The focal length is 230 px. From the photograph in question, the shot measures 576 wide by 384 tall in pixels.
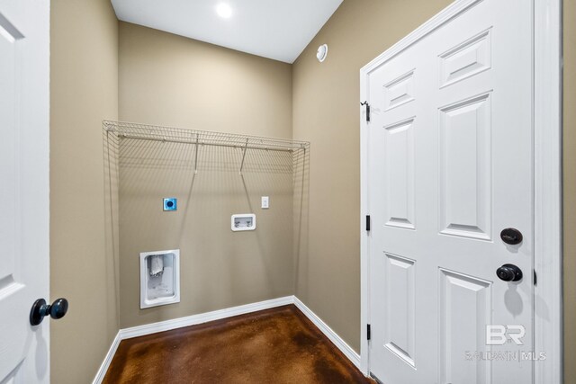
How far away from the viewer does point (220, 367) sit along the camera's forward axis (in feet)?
5.33

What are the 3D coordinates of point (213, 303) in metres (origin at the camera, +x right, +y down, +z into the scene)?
(-0.72, 1.09, 2.24)

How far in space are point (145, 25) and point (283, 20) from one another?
122 centimetres

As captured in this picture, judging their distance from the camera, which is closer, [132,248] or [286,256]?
[132,248]

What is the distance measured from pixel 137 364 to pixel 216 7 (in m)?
2.77

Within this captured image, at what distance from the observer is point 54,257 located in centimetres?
101

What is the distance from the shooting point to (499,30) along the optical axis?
905 mm

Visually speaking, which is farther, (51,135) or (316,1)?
(316,1)

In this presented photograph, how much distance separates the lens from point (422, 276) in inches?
47.5

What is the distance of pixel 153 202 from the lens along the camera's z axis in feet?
6.68

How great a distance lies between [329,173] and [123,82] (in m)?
1.92

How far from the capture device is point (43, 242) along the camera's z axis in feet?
2.27

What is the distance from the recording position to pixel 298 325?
7.00 ft

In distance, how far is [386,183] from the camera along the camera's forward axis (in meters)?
1.40

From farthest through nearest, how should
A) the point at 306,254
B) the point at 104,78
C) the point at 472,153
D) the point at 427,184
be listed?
the point at 306,254 > the point at 104,78 > the point at 427,184 > the point at 472,153

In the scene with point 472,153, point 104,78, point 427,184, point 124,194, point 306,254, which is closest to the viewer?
point 472,153

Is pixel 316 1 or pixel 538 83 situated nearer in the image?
pixel 538 83

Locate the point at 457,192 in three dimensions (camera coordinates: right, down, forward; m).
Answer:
(0.77, 0.00, 1.05)

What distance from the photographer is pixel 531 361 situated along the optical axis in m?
0.84

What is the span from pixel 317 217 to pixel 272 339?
110 centimetres

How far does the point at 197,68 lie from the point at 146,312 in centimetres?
228

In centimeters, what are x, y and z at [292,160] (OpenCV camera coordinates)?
(6, -35, 256)

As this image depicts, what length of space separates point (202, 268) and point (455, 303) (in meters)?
1.97
